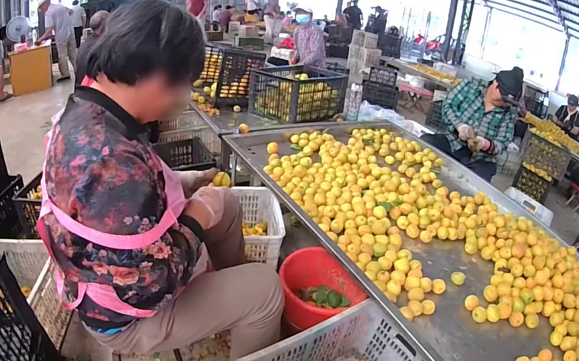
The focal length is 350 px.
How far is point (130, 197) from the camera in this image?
1.693ft

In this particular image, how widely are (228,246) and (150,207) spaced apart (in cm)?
53.0

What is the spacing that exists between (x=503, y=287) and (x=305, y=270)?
688 millimetres

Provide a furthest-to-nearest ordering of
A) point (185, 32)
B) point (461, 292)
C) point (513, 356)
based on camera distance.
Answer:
1. point (461, 292)
2. point (513, 356)
3. point (185, 32)

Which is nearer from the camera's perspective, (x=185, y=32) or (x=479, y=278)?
(x=185, y=32)

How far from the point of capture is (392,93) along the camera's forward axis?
161.78 inches

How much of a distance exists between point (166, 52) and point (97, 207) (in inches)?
11.92

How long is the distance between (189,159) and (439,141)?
1.529 metres

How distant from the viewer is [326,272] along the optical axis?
1.234 meters

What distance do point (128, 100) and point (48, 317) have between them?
2.668 ft

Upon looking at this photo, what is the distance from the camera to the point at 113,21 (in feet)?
1.815

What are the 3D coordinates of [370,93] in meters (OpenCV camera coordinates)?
(1.073, -1.171, 4.435)

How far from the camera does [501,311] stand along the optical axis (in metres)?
0.793

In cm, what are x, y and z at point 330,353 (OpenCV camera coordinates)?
(14.1, 55.6, 102.0)

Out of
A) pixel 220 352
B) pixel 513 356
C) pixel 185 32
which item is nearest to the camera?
pixel 185 32

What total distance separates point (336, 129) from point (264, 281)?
1220 millimetres

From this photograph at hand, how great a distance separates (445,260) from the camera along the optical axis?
1007mm

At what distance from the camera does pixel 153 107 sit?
637 mm

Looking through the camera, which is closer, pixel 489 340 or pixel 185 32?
pixel 185 32

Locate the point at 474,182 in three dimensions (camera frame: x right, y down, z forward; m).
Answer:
(0.933, -0.023, 1.574)

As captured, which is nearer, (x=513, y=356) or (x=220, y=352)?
(x=513, y=356)

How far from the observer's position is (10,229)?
129.0 cm

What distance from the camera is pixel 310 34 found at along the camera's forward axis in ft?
10.878
